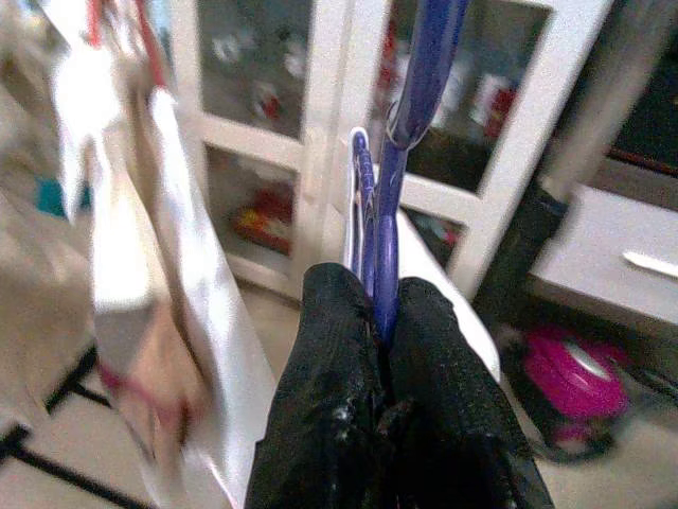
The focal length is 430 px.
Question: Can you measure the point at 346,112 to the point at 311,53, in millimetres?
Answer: 120 millimetres

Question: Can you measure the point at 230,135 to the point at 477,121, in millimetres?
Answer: 507 millimetres

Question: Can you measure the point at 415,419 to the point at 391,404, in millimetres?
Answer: 6 millimetres

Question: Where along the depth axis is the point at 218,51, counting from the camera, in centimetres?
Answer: 87.0 centimetres

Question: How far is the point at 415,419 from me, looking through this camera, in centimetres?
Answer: 6.2 centimetres

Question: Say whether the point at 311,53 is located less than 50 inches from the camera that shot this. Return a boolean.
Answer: true

